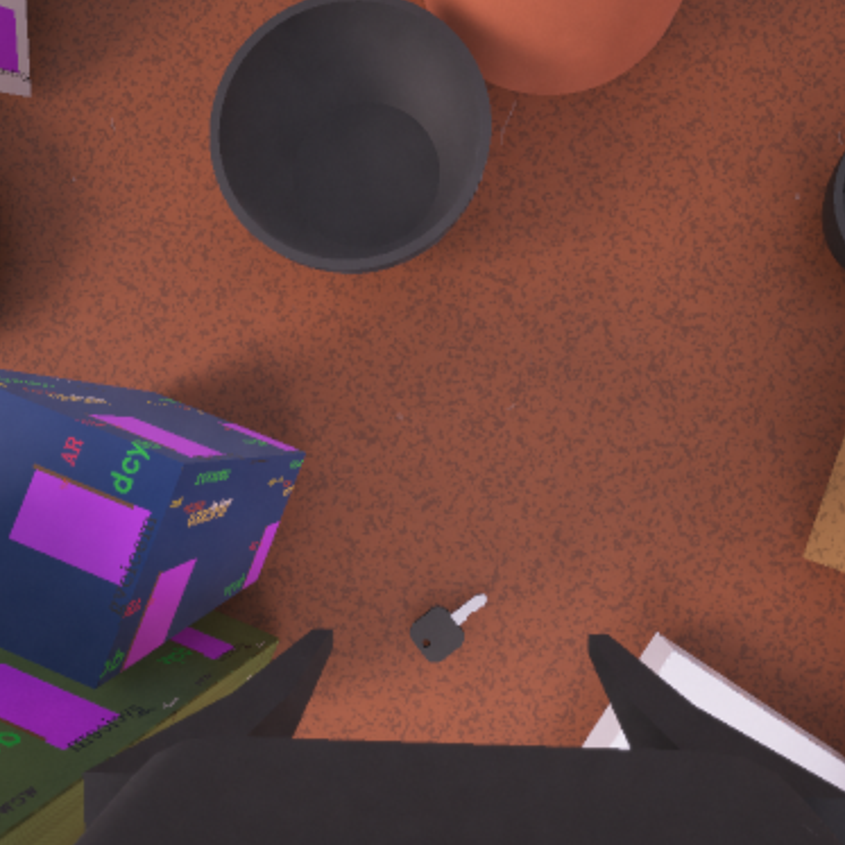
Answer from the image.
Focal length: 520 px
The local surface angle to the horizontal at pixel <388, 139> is 0 deg.
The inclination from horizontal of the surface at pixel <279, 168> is 50 deg.
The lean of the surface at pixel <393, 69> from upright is 34 deg.
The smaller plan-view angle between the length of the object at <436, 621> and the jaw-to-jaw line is 39 deg.
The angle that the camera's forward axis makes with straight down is 5 deg.
